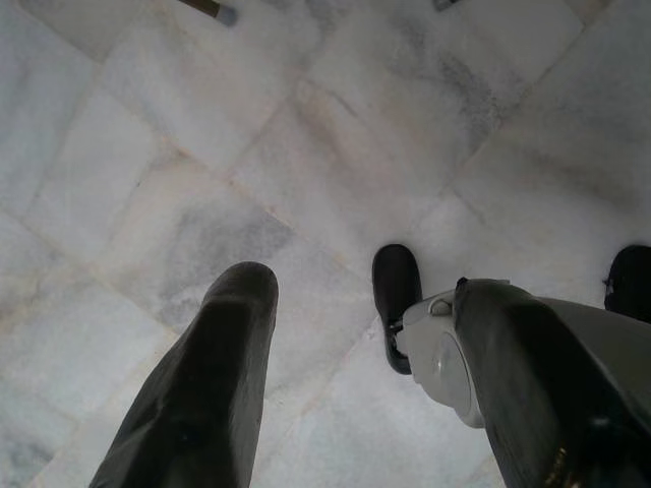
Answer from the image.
Operator: Depth estimate for pixel (345, 251), please.
Robot: Around 62.8cm.
Operator: Any idea how far pixel (62, 389) is from pixel (345, 251)?
Robot: roughly 51.8cm
Operator: Where along the depth axis is pixel (62, 389), counting from the camera?
Robot: Roughly 67.7cm from the viewpoint.
